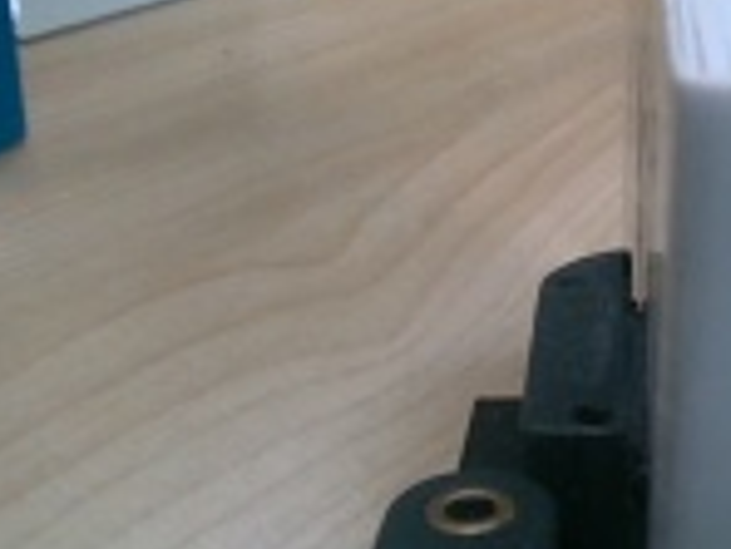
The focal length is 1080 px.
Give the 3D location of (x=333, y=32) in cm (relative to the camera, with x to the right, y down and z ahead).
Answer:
(-0.7, -6.8, 31.0)

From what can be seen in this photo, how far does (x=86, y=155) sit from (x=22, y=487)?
3.34 inches

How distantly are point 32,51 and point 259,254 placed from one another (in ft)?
0.26

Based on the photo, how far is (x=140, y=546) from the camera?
20.4cm

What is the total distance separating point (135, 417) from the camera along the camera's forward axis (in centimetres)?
22.0

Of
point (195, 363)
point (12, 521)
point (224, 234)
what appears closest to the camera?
point (12, 521)

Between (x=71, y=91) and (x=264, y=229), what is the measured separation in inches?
2.34

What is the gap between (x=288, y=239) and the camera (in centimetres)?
25.7

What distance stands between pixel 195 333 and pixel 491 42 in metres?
0.14

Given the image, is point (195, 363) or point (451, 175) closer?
point (195, 363)

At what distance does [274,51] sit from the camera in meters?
0.30

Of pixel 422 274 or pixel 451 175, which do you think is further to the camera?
pixel 451 175

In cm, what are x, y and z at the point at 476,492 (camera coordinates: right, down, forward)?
(0.8, 1.5, 7.6)

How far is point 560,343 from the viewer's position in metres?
0.09

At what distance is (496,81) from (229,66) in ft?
0.24

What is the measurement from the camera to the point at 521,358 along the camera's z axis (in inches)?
9.62

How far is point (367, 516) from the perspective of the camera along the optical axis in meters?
0.21

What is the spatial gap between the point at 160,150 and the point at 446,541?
209 millimetres

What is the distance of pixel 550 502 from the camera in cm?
7.4

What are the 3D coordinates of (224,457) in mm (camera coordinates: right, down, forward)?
(-26, 35, 218)

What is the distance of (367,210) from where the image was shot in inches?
10.54

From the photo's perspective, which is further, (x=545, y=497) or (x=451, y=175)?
(x=451, y=175)

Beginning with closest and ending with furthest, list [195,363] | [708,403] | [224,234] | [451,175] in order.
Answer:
[708,403], [195,363], [224,234], [451,175]
